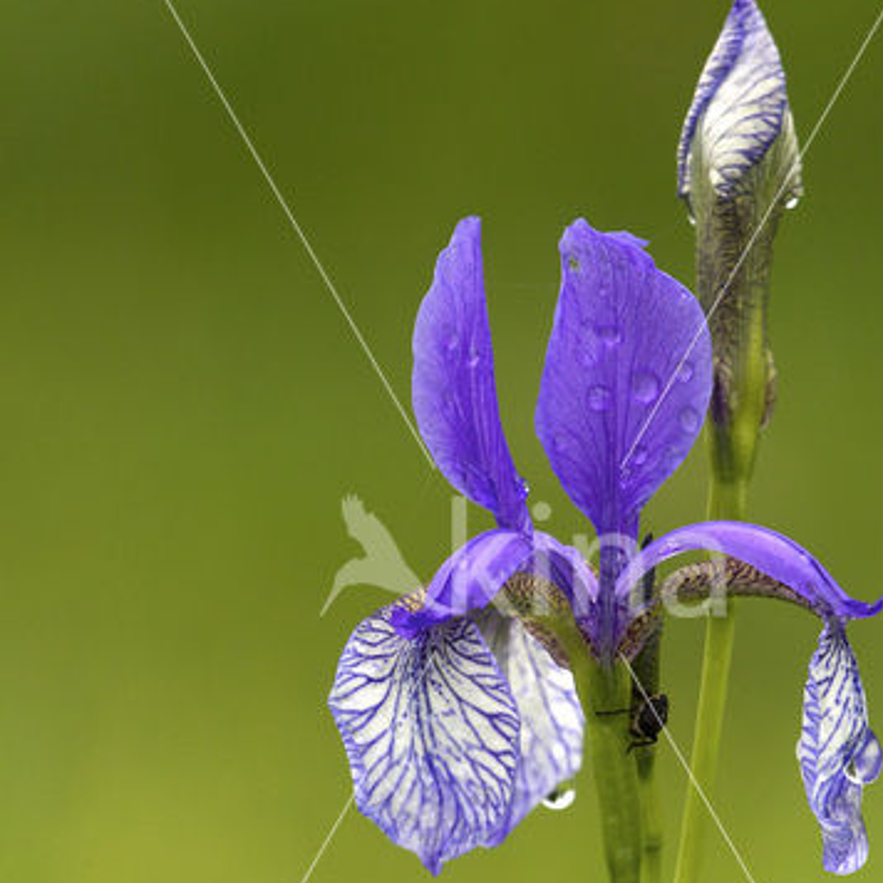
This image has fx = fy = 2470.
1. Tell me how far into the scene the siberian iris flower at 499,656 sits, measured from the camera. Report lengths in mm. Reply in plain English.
Seen from the camera, the siberian iris flower at 499,656 lies at a depth of 281 mm.
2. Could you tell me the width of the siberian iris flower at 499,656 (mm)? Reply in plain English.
The real width of the siberian iris flower at 499,656 is roughly 70 mm.
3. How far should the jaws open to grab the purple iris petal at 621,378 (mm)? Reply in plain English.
For the purple iris petal at 621,378, the width is 19 mm.
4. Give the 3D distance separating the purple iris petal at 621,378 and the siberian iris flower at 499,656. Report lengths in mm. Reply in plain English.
The Euclidean distance from the purple iris petal at 621,378 to the siberian iris flower at 499,656 measures 35 mm.
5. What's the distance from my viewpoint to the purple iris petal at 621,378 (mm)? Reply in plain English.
The distance from the camera to the purple iris petal at 621,378 is 282 mm.
